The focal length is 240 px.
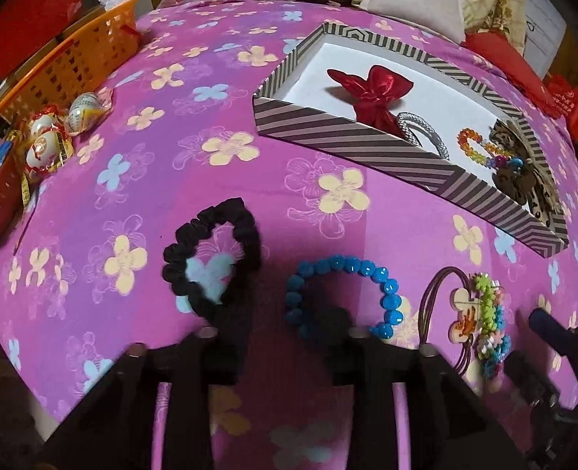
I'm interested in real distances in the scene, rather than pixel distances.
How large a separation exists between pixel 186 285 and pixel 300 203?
0.285 ft

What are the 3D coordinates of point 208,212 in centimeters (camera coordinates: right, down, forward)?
(-4.9, -1.4, 13.7)

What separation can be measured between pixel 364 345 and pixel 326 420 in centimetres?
6.9

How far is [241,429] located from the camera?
0.097 metres

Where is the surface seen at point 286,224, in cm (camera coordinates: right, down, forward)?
(-0.2, -0.7, 14.6)

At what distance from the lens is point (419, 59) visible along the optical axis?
0.718 ft

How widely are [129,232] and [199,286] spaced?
7.1cm

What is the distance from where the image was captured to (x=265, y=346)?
118 millimetres

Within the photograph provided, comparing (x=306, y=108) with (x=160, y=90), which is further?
(x=160, y=90)

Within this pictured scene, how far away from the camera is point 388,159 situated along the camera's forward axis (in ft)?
0.484

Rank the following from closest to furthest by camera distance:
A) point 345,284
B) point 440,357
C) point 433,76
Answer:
point 440,357
point 345,284
point 433,76

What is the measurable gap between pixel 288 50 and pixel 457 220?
0.890 feet

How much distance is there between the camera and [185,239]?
132mm

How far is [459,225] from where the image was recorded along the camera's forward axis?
0.150 metres

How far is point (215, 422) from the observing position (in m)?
0.098

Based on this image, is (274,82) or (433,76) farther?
(433,76)

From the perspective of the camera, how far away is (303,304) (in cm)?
12.7

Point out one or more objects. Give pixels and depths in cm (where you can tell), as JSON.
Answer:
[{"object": "blue bead bracelet", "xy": [345, 297]}, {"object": "black scrunchie", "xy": [210, 266], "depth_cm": 13.4}]
